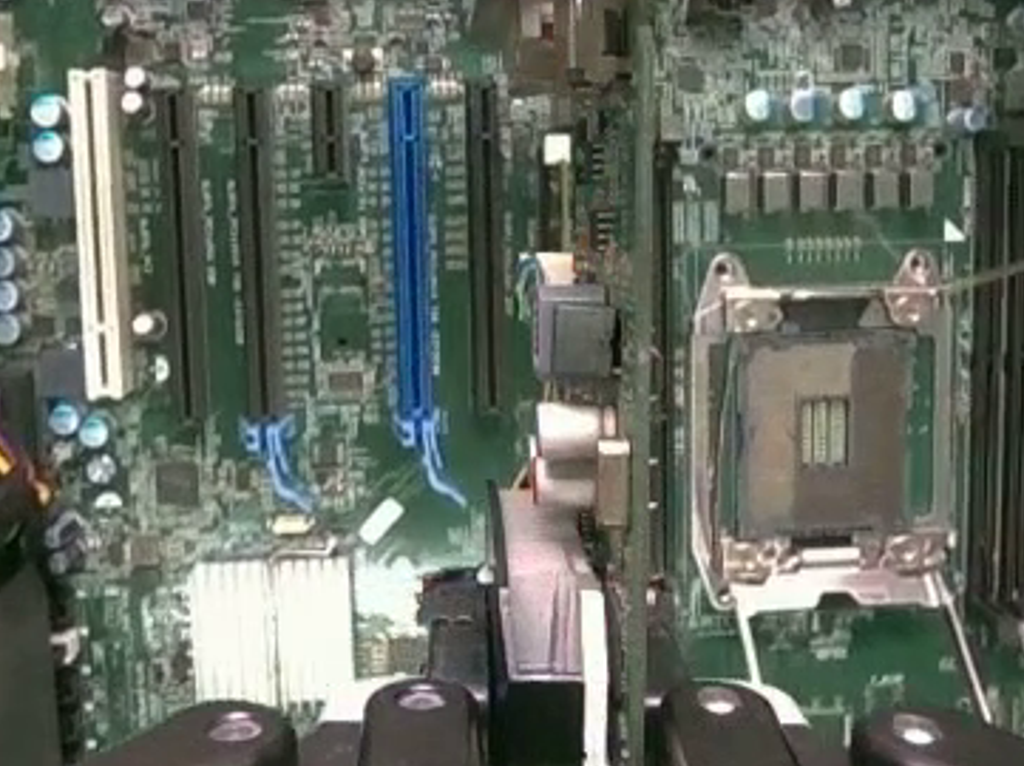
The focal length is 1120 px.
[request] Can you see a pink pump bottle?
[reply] No.
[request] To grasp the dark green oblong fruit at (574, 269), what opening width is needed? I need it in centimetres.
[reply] I can't find the dark green oblong fruit in this picture.
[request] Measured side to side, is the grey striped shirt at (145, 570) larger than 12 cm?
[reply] I can't see the grey striped shirt here.
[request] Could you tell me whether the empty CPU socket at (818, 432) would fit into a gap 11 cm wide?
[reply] Yes.
